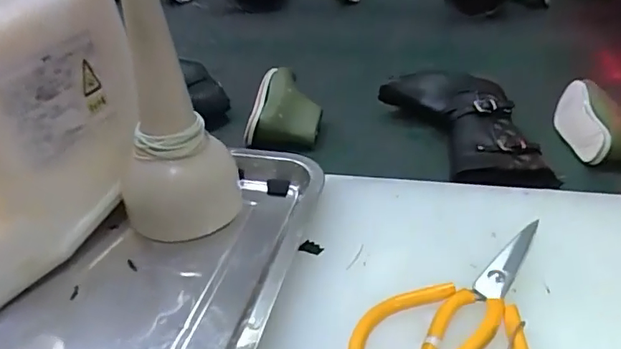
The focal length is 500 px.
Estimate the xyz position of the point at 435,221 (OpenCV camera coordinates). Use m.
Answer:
(0.100, 0.038, 0.390)

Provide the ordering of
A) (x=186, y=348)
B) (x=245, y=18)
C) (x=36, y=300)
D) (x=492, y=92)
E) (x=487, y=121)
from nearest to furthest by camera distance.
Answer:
(x=186, y=348)
(x=36, y=300)
(x=487, y=121)
(x=492, y=92)
(x=245, y=18)

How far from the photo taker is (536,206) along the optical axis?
1.303 ft

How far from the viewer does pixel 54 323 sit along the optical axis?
0.34 metres

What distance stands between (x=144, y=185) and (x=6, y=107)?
0.11 metres

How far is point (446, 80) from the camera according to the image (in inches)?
22.90

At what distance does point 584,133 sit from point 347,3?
60.3 cm

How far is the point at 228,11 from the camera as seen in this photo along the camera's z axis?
0.96 meters

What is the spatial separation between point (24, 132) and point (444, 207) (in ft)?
1.00

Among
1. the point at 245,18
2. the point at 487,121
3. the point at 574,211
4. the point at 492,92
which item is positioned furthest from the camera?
the point at 245,18

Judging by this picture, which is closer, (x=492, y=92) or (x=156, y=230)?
(x=156, y=230)

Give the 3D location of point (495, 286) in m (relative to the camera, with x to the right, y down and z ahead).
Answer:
(0.126, 0.076, 0.331)

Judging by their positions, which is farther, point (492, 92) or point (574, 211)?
point (492, 92)

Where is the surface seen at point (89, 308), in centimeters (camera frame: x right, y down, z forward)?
(-15.0, 9.2, 35.5)

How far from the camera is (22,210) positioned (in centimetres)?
33.9

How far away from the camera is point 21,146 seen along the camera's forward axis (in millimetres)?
324

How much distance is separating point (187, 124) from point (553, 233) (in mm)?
289

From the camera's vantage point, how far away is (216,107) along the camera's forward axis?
63.6 cm

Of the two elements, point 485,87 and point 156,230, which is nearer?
point 156,230

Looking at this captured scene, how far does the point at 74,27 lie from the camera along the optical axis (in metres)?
0.36

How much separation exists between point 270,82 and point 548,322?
420 mm

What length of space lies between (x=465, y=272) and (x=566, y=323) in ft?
0.23

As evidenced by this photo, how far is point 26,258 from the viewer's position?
34.8 cm
